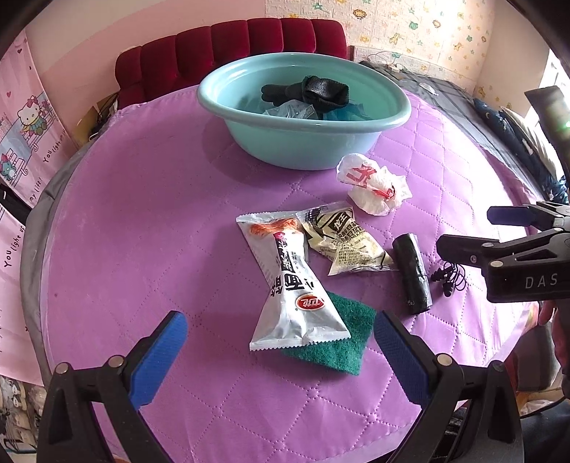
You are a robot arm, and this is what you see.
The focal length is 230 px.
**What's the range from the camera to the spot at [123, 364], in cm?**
roughly 5.7 centimetres

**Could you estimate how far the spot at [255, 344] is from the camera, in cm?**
roughly 14.3 centimetres

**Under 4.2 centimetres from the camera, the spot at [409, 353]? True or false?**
false

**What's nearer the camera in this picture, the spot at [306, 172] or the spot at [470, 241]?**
the spot at [470, 241]

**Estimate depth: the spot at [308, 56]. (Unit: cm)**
roughly 30.3 centimetres

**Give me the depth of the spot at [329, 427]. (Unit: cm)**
roughly 13.2 centimetres

